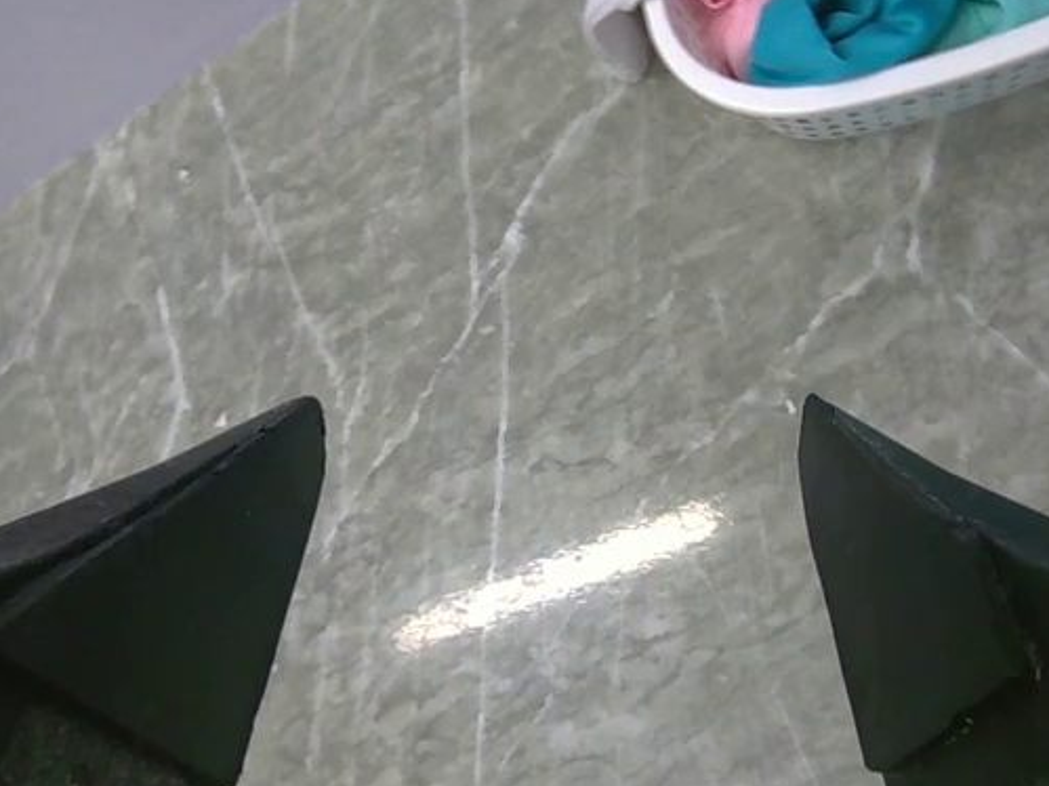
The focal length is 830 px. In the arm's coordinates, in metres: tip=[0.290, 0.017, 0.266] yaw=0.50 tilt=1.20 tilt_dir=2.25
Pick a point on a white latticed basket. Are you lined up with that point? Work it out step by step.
White latticed basket: at (963, 76)
Where the gripper would land if it went straight down: (821, 508)
Gap right in the picture ≈ 0.080 m
Gap up in the picture ≈ 0.150 m
Picture right, in the arm's axes = (cos(yaw), sin(yaw)) = (cos(0.50), sin(0.50)) = (0.878, 0.479)
Picture up, in the arm's axes = (-sin(yaw), cos(yaw)) = (-0.479, 0.878)
Move = gap right × picture right + gap up × picture up = 0.080 × (0.878, 0.479) + 0.150 × (-0.479, 0.878) = (-0.002, 0.170) m
New position = tip + move = (0.290, 0.017) + (-0.002, 0.170) = (0.288, 0.187) m
Length of the move = √((-0.002)² + 0.170²) = 0.170 m
Lined up (within 0.02 m)? 0.170 ≥ 0.02, so no
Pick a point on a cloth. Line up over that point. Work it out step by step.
Cloth: at (860, 7)
Where the gripper would land if it went straight down: (821, 508)
Gap right in the picture ≈ 0.046 m
Gap up in the picture ≈ 0.196 m
Picture right, in the arm's axes = (cos(yaw), sin(yaw)) = (cos(0.50), sin(0.50)) = (0.878, 0.479)
Picture up, in the arm's axes = (-sin(yaw), cos(yaw)) = (-0.479, 0.878)
Move = gap right × picture right + gap up × picture up = 0.046 × (0.878, 0.479) + 0.196 × (-0.479, 0.878) = (-0.053, 0.194) m
New position = tip + move = (0.290, 0.017) + (-0.053, 0.194) = (0.237, 0.211) m
Length of the move = √((-0.053)² + 0.194²) = 0.201 m
Lined up to begin with (within 0.02 m)? 0.201 ≥ 0.02, so no
